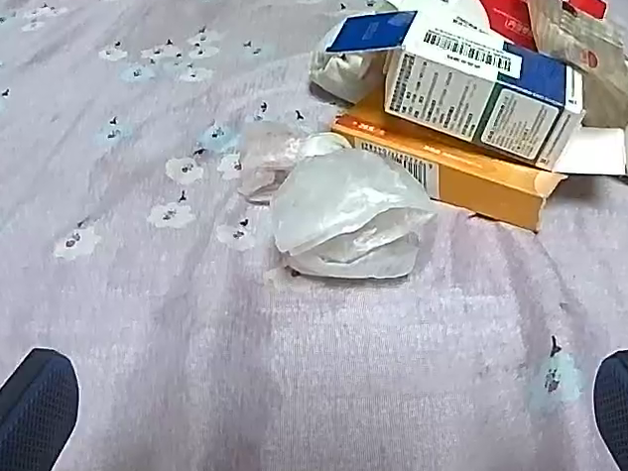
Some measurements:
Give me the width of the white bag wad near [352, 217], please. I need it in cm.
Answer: about 5.5 cm
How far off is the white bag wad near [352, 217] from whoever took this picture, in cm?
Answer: about 20.4 cm
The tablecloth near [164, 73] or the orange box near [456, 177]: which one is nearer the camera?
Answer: the orange box
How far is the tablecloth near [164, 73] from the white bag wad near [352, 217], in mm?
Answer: about 223 mm
